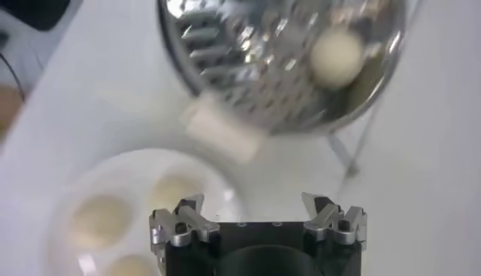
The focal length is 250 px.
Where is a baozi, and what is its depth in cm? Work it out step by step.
Location: (336, 57)
Opposite edges: (333, 27), (341, 87)
Span in the image = √((341 - 333)² + (87 - 27)²) = 61 px
Real span ≈ 8.0 cm
Distance from the camera = focal length · real span / span in the image = 250 · 8.0 / 61 = 32.8 cm
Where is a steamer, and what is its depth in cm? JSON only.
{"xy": [226, 68], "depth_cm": 30.5}
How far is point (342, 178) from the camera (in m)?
0.544
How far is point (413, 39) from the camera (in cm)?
57.1
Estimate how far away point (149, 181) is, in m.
0.417
